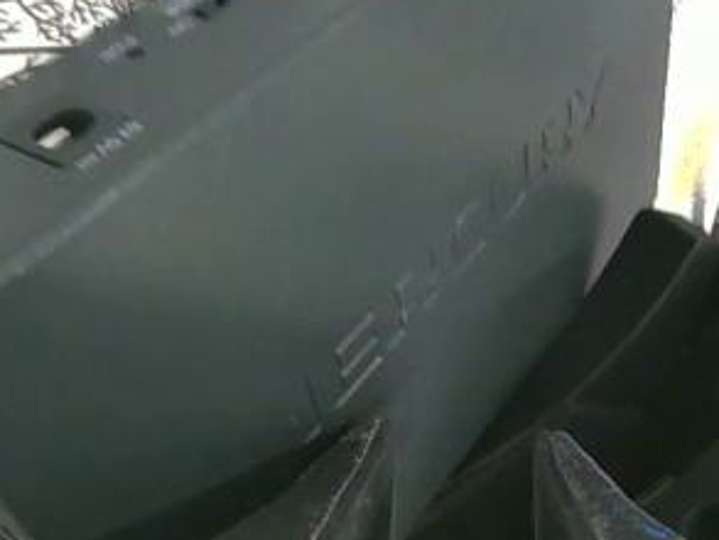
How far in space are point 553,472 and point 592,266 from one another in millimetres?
101

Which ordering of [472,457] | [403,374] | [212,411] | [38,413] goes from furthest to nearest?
[472,457] > [403,374] > [212,411] > [38,413]

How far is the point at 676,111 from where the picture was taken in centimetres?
29.6

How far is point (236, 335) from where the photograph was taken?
11.5 centimetres

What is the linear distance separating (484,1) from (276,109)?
1.70 inches

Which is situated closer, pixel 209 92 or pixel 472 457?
pixel 209 92

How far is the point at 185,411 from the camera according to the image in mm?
112

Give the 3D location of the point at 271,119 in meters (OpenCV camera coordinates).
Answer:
(-0.009, -0.016, 0.107)

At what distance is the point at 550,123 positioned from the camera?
0.167 meters

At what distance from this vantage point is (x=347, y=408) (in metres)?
0.143

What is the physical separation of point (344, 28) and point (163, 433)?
50 mm

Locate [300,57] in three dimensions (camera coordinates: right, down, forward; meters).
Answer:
(-0.006, -0.023, 0.108)

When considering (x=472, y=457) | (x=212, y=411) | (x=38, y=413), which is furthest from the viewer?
(x=472, y=457)

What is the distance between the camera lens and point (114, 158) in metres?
0.097

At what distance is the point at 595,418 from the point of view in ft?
0.638

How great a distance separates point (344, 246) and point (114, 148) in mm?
38

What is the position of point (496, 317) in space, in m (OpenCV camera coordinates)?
(0.026, 0.009, 0.177)

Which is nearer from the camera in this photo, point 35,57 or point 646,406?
point 35,57

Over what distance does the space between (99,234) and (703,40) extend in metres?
0.249

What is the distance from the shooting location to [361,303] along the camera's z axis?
0.136m

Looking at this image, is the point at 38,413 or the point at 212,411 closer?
the point at 38,413

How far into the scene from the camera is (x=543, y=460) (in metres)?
0.121

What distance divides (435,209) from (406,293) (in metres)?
0.013
